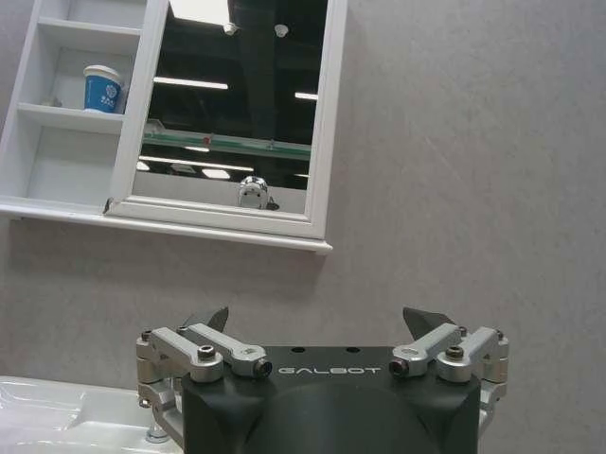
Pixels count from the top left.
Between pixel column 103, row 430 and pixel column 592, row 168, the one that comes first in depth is pixel column 103, row 430.
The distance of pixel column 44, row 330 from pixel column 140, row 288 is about 244 mm.
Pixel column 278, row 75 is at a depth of 867 mm.
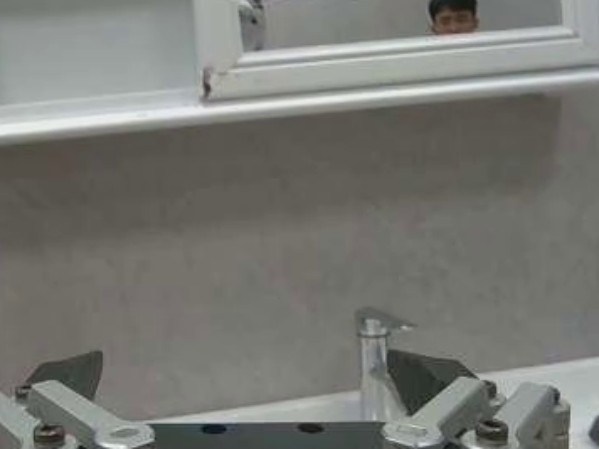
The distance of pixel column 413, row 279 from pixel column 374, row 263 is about 59 mm.
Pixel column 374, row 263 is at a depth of 897 mm.
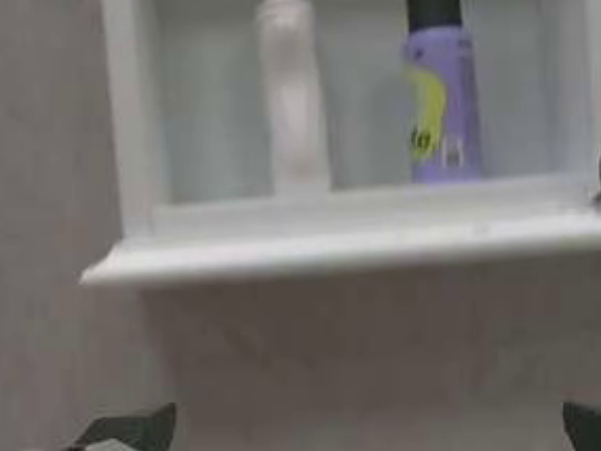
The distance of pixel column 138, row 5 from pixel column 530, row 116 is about 275 mm.
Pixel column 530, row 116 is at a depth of 576 mm.
